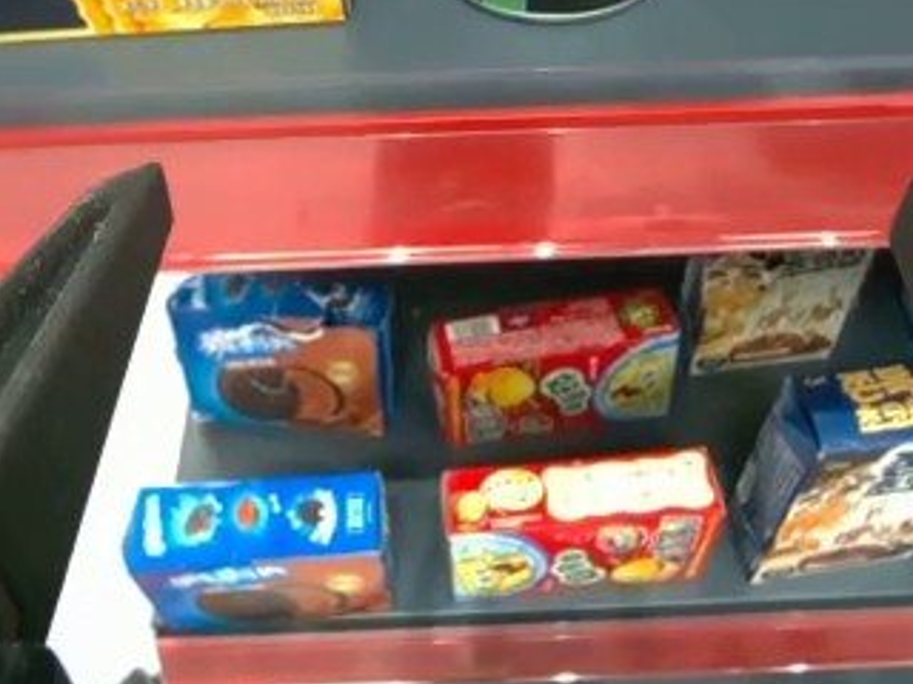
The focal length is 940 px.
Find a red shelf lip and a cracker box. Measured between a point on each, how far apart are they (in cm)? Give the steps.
Red shelf lip: at (566, 180), depth ~ 24.0 cm
Cracker box: at (580, 522), depth ~ 47.8 cm
Gap across the image ~ 16.0 cm
Depth gap = 47.8 - 24.0 = 23.8 cm
Distance = sqrt(gap across the image**2 + depth gap**2) = sqrt(16.0**2 + 23.8**2) = 28.7 cm
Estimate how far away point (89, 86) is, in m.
0.237
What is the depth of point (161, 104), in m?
0.238
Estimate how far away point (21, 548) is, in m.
0.085
